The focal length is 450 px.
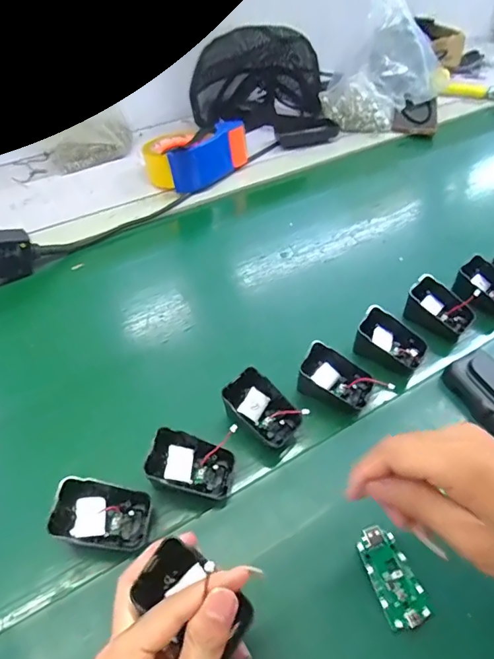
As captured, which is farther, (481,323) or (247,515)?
(481,323)

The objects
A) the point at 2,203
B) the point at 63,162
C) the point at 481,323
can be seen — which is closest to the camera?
the point at 481,323

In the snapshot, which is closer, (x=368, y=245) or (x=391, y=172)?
(x=368, y=245)

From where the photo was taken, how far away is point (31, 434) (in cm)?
67.9

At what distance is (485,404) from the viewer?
403 mm

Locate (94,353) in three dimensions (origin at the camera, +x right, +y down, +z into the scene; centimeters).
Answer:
(-24.9, 3.9, 74.4)

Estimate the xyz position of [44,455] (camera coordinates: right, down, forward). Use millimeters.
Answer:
(-305, 190, 683)

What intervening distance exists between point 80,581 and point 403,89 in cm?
81.2

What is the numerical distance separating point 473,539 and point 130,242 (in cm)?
62.7

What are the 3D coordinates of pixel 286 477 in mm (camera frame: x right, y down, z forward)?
(33, 124, 379)

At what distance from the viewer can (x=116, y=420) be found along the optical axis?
2.475 ft

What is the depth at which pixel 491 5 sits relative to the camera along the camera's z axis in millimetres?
1172

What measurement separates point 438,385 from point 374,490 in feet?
0.664

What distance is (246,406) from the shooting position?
0.409 m

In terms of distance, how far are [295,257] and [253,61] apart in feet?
1.565

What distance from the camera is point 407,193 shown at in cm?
86.1

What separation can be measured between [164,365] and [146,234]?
0.228m

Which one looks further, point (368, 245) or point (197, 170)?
point (197, 170)

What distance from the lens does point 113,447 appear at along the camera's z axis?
74.3cm

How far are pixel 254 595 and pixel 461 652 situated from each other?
0.161 meters

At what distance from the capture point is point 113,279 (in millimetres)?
740

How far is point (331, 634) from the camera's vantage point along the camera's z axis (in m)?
0.368

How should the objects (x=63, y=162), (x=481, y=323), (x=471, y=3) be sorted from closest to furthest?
(x=481, y=323) → (x=63, y=162) → (x=471, y=3)
